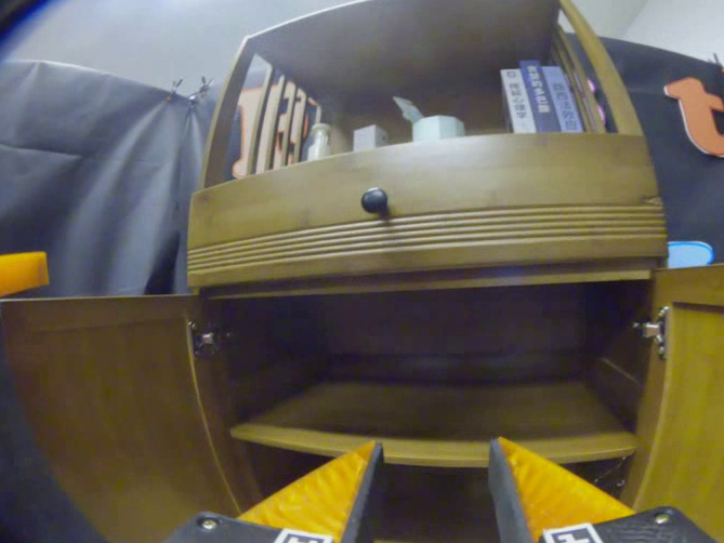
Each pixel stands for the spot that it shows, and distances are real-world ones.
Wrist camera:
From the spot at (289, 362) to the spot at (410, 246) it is 39.1 cm.
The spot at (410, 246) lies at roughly 31.9 cm from the camera.
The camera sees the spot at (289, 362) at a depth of 59.7 cm.
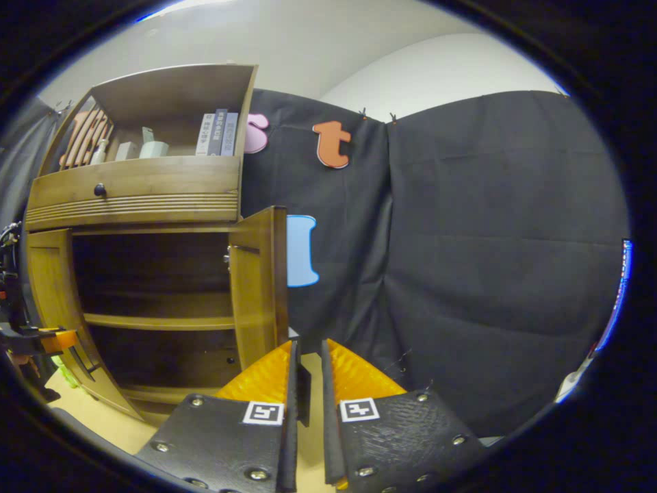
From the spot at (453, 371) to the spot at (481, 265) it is 48.8 cm.
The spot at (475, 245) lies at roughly 69.0 cm from the camera.
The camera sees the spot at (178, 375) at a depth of 47.3 cm.
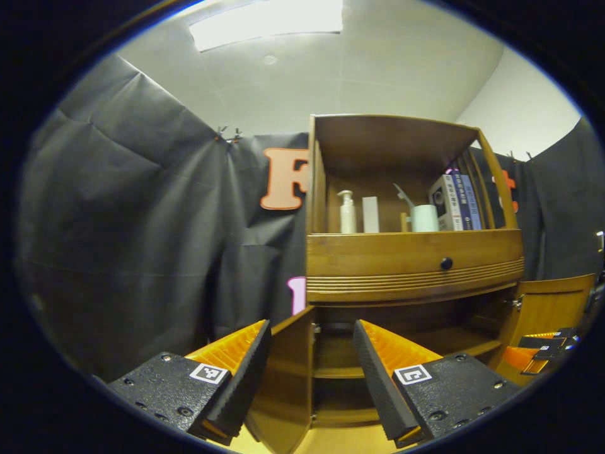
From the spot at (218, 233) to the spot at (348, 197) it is 48.3 cm.
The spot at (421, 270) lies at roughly 32.1 cm from the camera.
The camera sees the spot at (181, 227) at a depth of 56.7 cm.
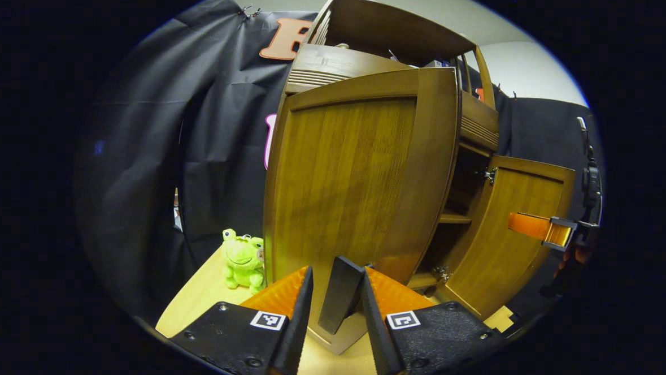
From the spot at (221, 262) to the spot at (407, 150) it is 71.8 cm.
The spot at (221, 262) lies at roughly 53.4 cm from the camera.
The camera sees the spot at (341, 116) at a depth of 18.5 cm.
